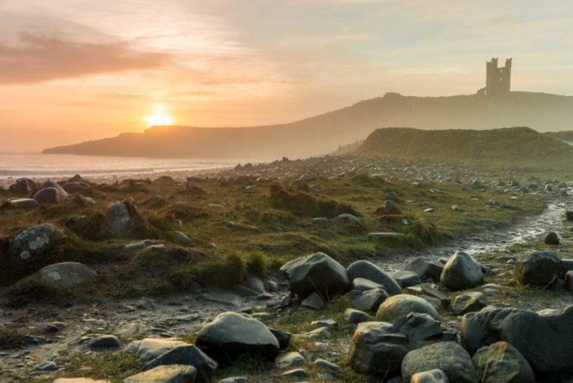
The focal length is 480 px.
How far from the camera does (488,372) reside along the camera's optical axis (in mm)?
4458

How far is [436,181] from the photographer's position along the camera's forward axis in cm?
2627

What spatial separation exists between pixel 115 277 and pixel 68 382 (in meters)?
3.47

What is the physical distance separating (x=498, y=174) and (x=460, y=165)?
5980mm

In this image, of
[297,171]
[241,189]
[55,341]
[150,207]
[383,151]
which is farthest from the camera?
[383,151]

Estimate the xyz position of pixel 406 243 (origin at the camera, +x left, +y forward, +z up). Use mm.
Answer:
(-2886, 11573, -1243)

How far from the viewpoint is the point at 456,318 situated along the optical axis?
653cm

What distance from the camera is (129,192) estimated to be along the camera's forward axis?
59.9 ft

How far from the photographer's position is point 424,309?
588 cm

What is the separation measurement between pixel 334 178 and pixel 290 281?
1668 cm

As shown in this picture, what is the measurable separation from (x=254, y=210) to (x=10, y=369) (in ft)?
28.1

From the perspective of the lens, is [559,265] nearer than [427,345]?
No

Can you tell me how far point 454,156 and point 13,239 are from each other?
42621 mm

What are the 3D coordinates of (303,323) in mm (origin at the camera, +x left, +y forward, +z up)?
(-238, 6529, -1792)

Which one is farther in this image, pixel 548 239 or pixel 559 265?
pixel 548 239

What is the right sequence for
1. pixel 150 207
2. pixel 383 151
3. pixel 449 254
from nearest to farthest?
pixel 449 254
pixel 150 207
pixel 383 151

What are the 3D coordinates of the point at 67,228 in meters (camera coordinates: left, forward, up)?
(4.25, 9.43, -0.72)

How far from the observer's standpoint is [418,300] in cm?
606

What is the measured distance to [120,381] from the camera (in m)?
4.70

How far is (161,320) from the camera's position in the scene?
6.81 meters

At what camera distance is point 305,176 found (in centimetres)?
2509

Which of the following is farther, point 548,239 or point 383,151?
point 383,151

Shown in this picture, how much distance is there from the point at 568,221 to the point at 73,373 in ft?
47.7
